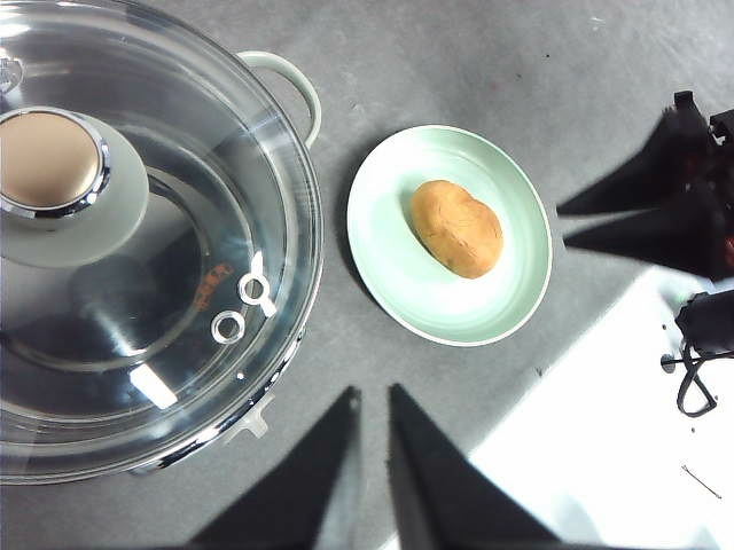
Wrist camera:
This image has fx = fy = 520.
**Question:** I need to know which is nearer the camera, pixel [133, 363] or pixel [10, 77].
**Answer:** Pixel [10, 77].

**Question:** What's the camera-distance offset of pixel [515, 114] beyond pixel [349, 340]?
**Answer:** Approximately 123 mm.

**Question:** Range to pixel [359, 135]?
**Answer:** Approximately 480 mm.

**Question:** Report the depth value at pixel [2, 330].
**Answer:** Approximately 311 mm.

